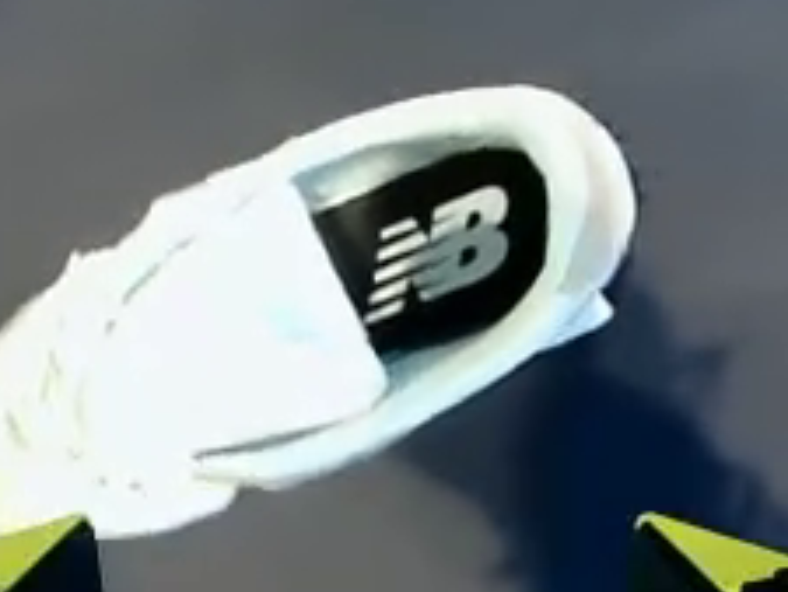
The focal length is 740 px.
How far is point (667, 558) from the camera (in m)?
0.090
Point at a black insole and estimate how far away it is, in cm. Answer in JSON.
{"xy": [439, 246], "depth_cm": 25.0}
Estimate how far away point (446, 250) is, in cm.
24.9
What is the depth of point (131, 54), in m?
0.322
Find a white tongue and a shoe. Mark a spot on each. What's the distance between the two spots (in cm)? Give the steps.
White tongue: at (239, 352), depth: about 19.8 cm
Shoe: at (316, 299), depth: about 20.0 cm
Gap across the image: about 2.5 cm
Depth gap = 20.0 - 19.8 = 0.2 cm
Distance = sqrt(gap across the image^2 + depth gap^2) = sqrt(2.5^2 + 0.2^2) = 2.5 cm
